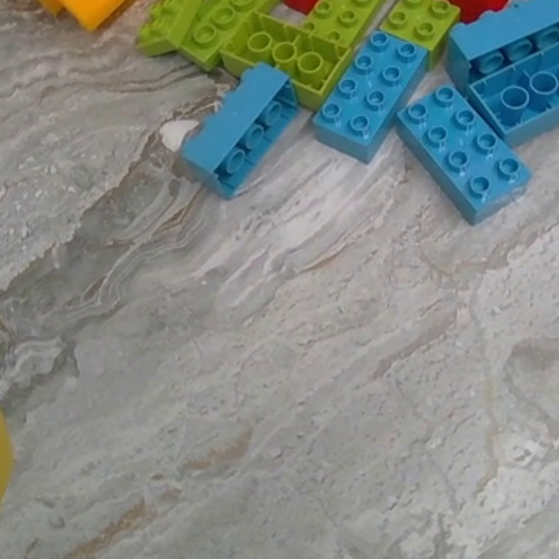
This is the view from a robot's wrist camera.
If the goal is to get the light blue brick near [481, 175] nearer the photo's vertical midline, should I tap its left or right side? Right.
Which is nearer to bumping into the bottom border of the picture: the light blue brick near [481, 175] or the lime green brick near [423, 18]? The light blue brick.
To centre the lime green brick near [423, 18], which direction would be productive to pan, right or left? Right.
